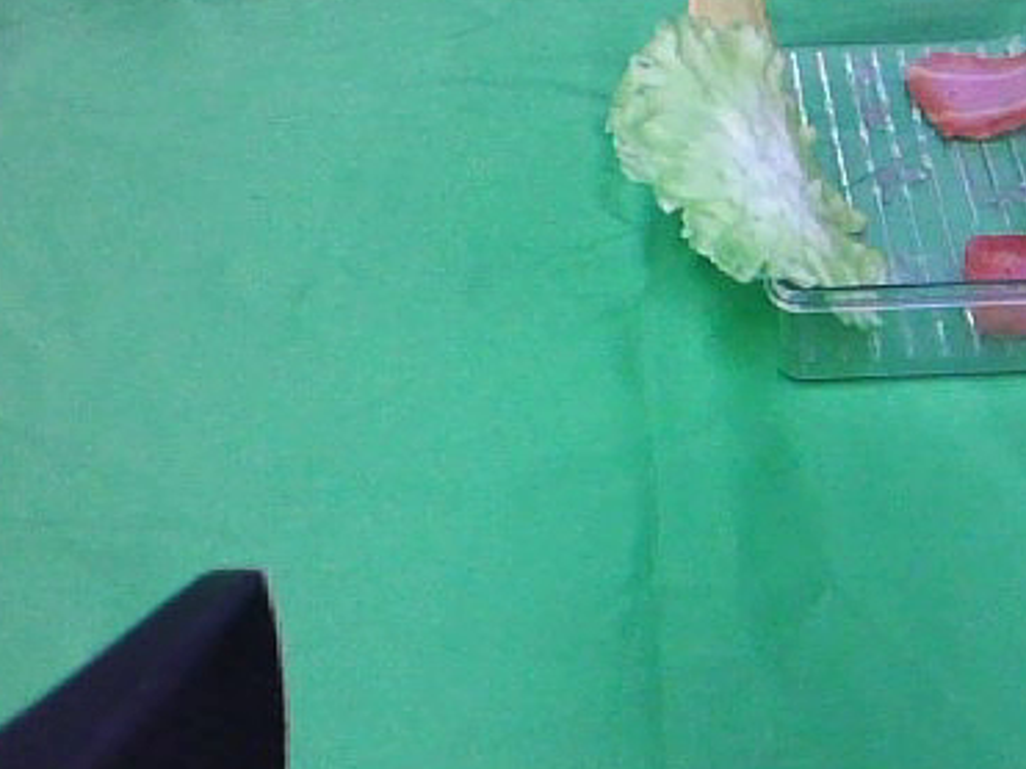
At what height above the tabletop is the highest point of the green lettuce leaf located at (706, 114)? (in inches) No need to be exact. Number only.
3
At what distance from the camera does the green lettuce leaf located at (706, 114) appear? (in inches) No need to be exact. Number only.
17
